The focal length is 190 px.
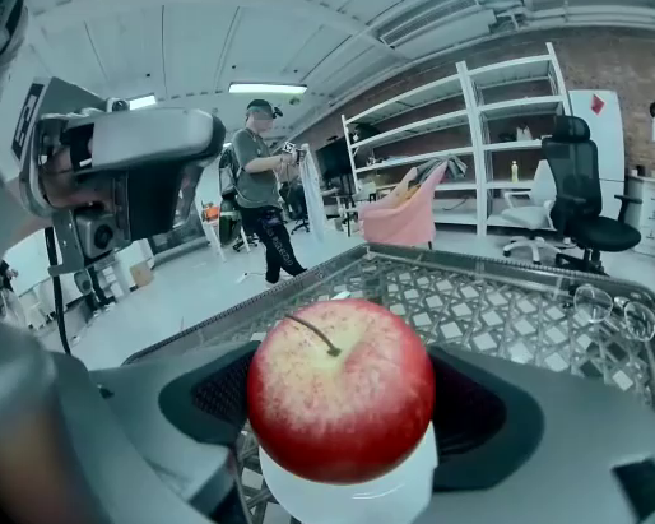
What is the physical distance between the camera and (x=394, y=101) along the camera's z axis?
5.356 ft

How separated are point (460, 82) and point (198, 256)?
4.999 m

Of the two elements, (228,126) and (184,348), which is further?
(228,126)

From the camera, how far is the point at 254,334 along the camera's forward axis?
0.263m

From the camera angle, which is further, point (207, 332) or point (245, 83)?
point (245, 83)

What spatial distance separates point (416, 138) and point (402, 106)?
0.456m

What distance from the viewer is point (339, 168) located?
298.3 cm

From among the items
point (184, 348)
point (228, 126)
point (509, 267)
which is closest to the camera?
point (509, 267)

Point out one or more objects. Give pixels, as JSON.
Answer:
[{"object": "round red apple", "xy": [340, 389]}, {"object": "round white plate", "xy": [347, 505]}]

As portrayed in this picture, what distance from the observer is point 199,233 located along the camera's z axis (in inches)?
177.92

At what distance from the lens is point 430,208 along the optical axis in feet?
3.516

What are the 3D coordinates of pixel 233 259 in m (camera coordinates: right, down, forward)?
(-1.469, -0.026, 2.882)

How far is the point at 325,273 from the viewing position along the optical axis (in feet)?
1.261

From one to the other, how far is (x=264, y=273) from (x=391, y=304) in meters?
1.998

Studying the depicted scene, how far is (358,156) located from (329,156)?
1.959 ft

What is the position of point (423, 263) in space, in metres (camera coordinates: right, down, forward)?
(0.175, 0.004, 0.324)

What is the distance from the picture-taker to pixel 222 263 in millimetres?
2867

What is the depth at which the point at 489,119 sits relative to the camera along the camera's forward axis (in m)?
1.289
